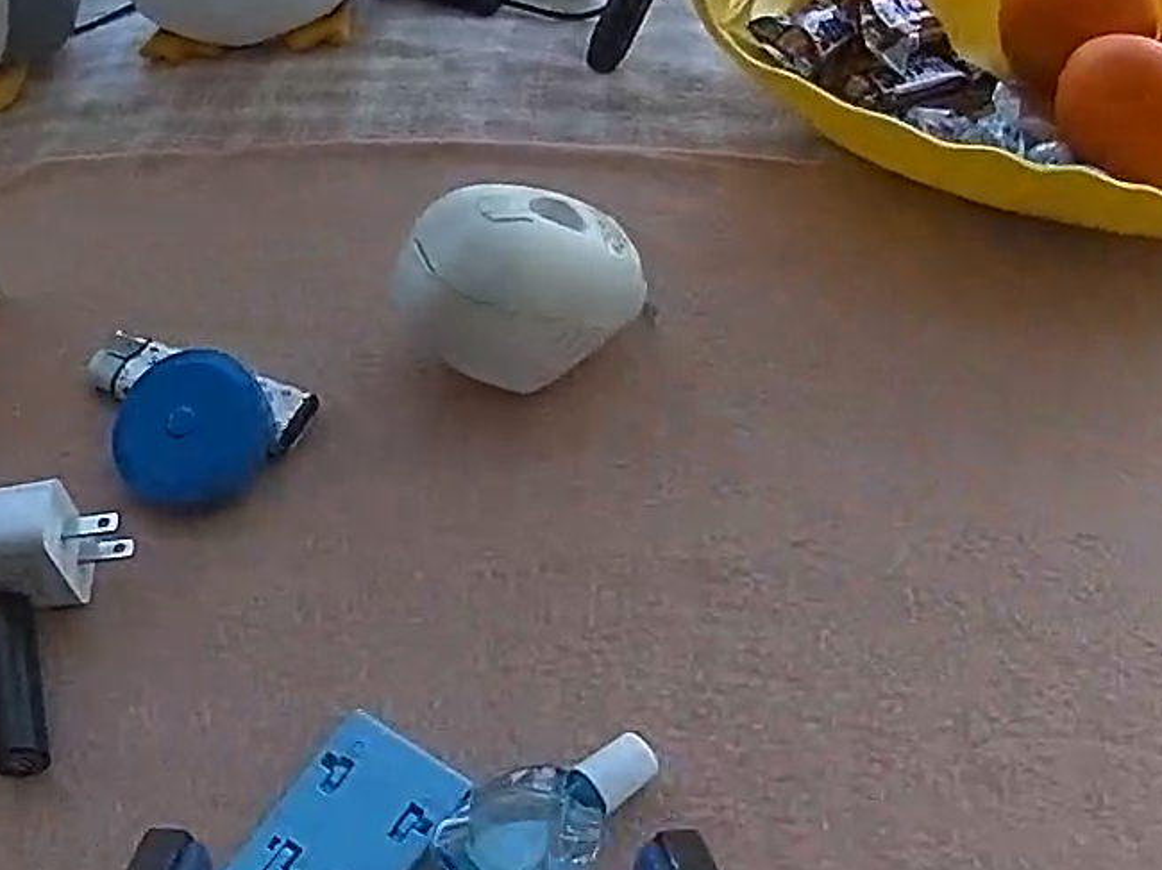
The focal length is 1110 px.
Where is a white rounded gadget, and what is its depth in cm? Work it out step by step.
Location: (521, 304)
Opposite edges: (404, 241), (625, 329)
Size in the image = sqrt((625 - 404)^2 + (329 - 241)^2) = 238 px
True size: about 6.8 cm
Depth = focal length * true size / size in the image = 1110 * 6.8 / 238 = 31.7 cm
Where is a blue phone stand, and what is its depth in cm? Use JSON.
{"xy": [311, 867], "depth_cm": 25.0}
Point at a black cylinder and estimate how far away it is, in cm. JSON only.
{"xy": [16, 679], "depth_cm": 28.1}
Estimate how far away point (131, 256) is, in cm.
39.3
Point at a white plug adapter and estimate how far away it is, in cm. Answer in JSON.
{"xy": [2, 542], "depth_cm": 28.2}
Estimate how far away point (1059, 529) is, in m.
0.280
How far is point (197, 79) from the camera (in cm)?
46.6
